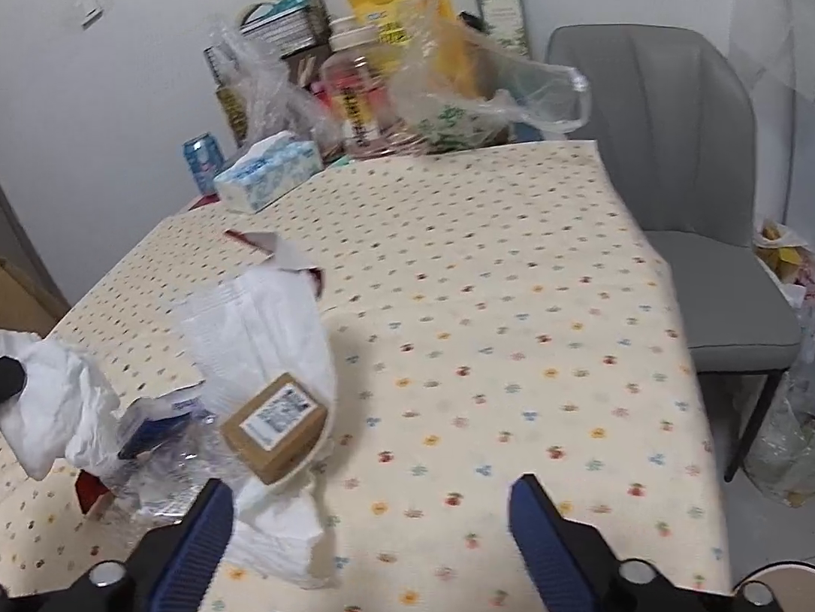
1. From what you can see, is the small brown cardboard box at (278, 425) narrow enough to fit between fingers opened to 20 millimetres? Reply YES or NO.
NO
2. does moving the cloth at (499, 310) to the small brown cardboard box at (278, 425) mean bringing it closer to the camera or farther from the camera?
closer
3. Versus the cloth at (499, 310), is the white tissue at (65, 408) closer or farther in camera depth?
closer
